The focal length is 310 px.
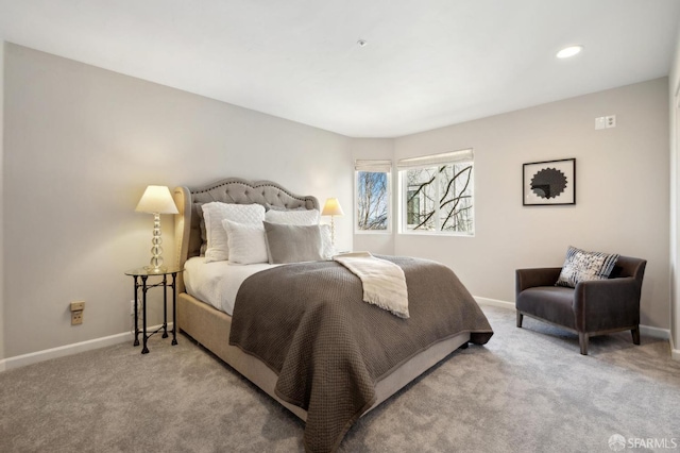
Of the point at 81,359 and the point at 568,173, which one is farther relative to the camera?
the point at 568,173

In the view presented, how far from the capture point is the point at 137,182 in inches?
116

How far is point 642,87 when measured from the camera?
3.02m

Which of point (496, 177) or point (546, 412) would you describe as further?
point (496, 177)

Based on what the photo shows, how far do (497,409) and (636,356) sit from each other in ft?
5.30

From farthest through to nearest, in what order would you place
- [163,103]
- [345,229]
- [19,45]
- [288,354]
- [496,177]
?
[345,229], [496,177], [163,103], [19,45], [288,354]

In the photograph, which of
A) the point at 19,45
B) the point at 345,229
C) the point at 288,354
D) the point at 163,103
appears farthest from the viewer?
the point at 345,229

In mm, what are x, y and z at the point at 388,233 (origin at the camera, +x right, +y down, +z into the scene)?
(795, 114, 5129)

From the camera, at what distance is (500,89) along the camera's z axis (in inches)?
126

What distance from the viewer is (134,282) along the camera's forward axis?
2.83 metres

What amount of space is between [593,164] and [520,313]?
1.75 metres

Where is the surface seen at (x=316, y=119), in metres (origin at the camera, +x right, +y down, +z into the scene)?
(-0.32, -1.43, 4.18)

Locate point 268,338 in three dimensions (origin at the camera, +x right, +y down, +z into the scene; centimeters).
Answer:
(-41, 65, 180)

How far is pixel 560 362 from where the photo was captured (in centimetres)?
241

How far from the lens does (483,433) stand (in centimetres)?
160

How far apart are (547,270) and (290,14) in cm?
332

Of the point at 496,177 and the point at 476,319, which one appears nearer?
the point at 476,319

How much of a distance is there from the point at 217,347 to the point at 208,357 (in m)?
0.23

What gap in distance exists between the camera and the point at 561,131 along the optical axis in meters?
3.48

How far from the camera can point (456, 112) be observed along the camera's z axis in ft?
12.7

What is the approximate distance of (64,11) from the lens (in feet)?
6.57

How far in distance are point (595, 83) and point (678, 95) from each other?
818 millimetres

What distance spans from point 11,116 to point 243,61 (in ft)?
5.84
